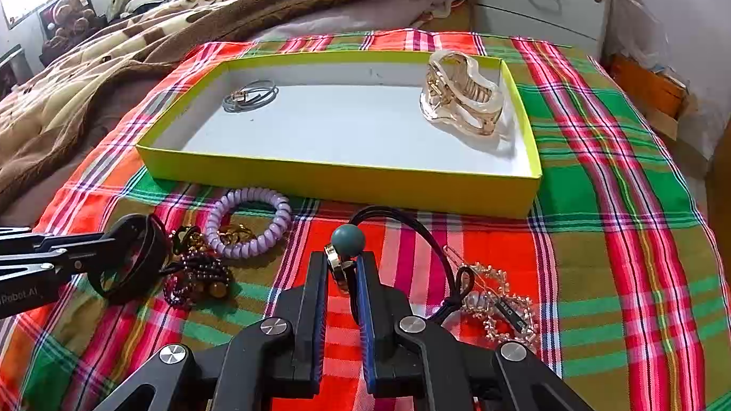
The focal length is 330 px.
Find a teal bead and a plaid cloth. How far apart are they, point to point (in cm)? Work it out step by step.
Teal bead: at (347, 239), depth ≈ 11.9 cm
Plaid cloth: at (613, 251), depth ≈ 13.7 cm
Difference in the image plane ≈ 15.7 cm
Depth difference = 13.7 − 11.9 = 1.8 cm
Distance = √(difference in the image plane² + depth difference²) = √(15.7² + 1.8²) = 15.8 cm
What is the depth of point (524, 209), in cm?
15.8
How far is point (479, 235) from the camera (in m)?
0.163
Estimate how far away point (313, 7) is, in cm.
57.2
